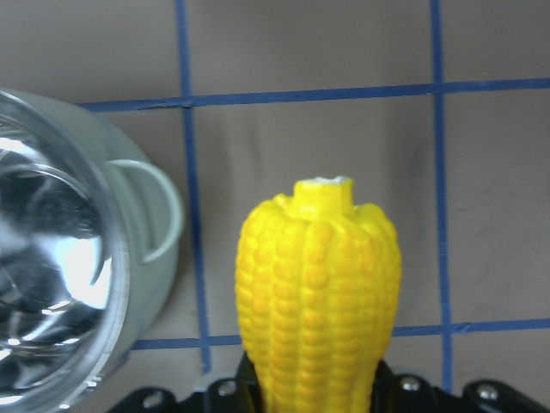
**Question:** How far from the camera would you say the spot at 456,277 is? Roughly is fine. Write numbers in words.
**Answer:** forty centimetres

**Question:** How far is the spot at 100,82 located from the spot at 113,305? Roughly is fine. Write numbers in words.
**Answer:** twenty-three centimetres

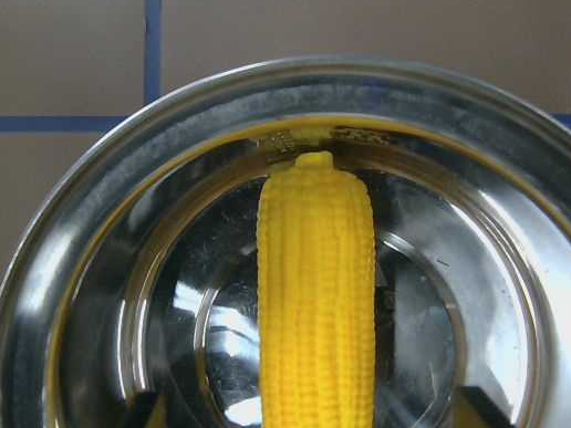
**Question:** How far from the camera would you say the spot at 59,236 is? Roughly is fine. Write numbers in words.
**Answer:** eighteen centimetres

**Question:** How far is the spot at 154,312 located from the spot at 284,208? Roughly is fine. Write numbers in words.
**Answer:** nine centimetres

